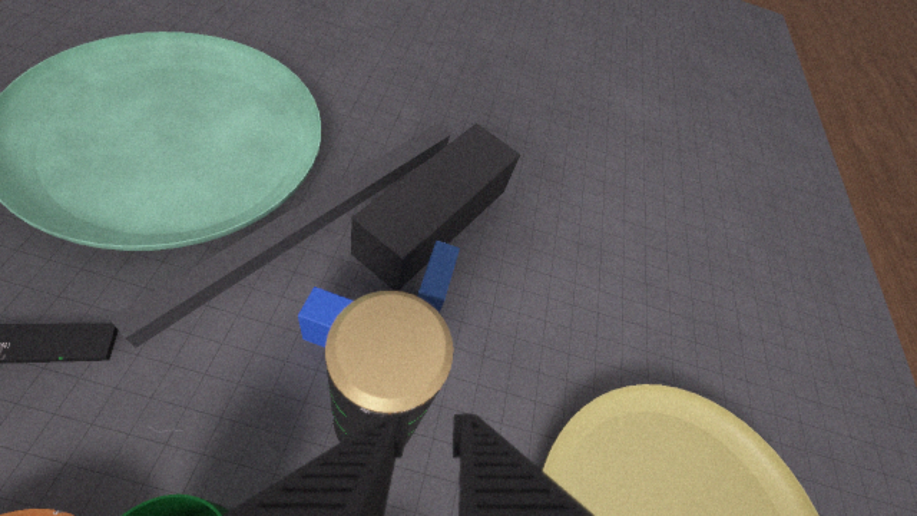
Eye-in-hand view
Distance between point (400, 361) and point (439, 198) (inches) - 7.0 inches
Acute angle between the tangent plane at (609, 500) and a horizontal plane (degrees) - 0 degrees
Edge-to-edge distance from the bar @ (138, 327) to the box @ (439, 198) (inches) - 0.9 inches
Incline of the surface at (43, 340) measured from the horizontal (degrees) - 0 degrees
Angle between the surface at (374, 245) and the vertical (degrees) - 1 degree
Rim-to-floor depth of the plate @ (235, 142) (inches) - 0.8 inches
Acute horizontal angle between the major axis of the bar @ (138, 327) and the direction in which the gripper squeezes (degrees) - 48 degrees
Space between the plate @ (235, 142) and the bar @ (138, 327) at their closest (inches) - 0.2 inches
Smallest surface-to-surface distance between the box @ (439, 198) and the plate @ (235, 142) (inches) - 2.4 inches
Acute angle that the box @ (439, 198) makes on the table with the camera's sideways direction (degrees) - 52 degrees
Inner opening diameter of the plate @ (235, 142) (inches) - 9.1 inches
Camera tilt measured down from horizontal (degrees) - 56 degrees
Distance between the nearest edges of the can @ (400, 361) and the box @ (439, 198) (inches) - 2.6 inches
